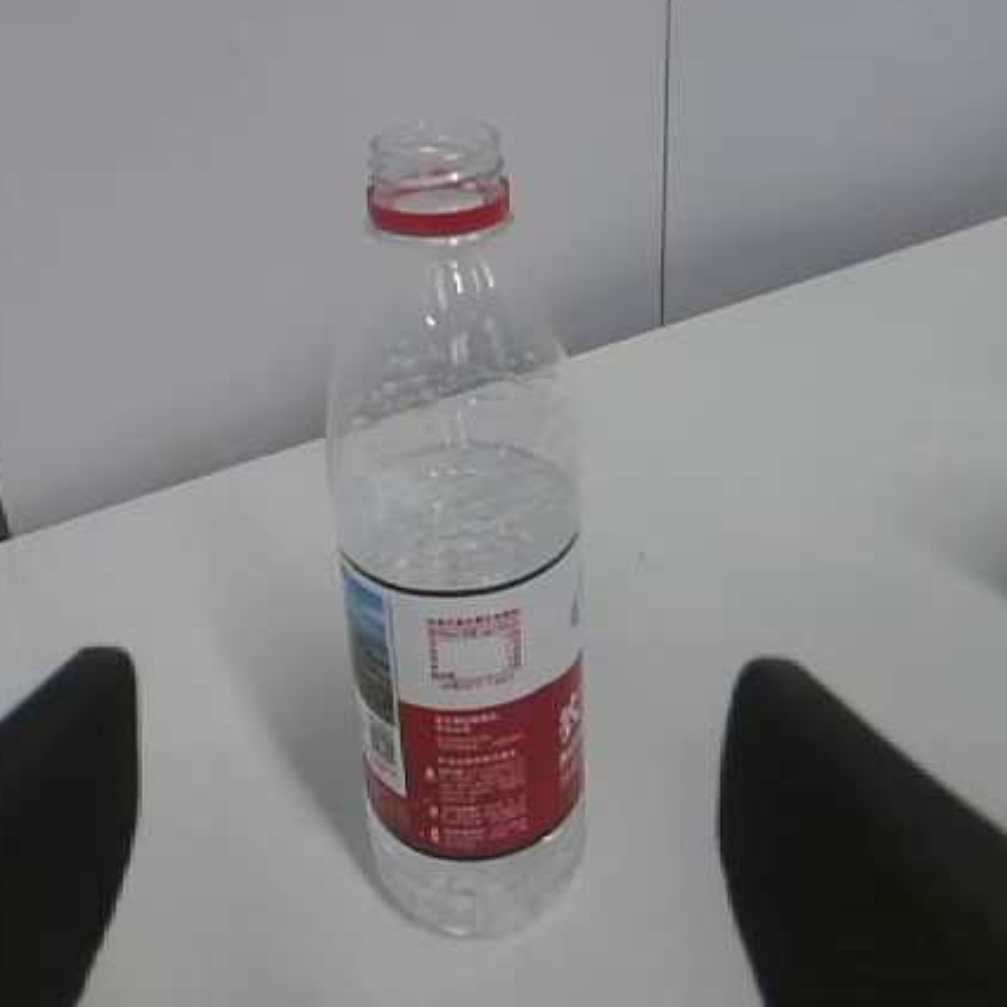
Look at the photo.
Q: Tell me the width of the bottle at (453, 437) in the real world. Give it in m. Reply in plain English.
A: The bottle at (453, 437) has a width of 0.055 m.
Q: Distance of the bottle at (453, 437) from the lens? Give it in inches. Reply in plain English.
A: From the viewpoint of this photo, the bottle at (453, 437) is 9.9 in away.
